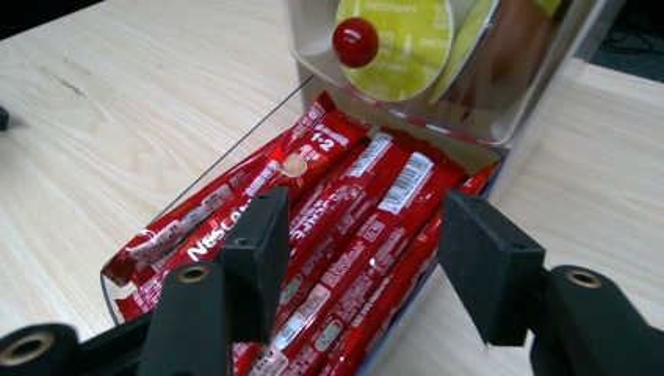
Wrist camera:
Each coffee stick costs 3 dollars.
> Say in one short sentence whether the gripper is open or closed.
The gripper is open.
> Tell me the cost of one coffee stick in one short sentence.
One coffee stick costs 3 dollars.
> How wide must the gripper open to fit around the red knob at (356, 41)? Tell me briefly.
It's about 0.6 in across.
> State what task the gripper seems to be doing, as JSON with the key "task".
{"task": "reaching into a box to pick up a red stick packet"}
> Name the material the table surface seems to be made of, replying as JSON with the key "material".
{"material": "light wood or wood-look laminate"}
